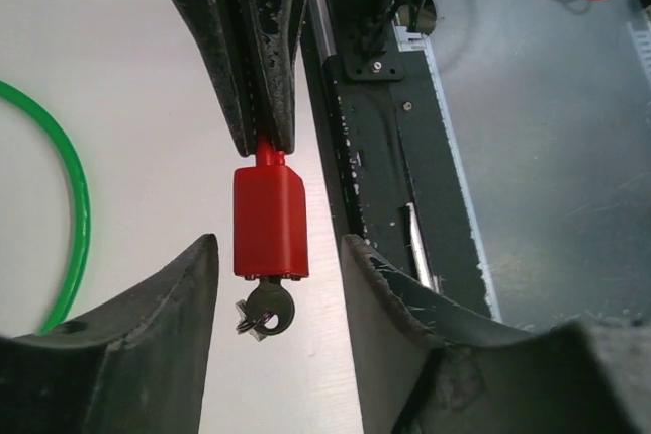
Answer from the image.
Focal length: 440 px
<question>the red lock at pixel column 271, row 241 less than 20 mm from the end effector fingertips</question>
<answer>no</answer>
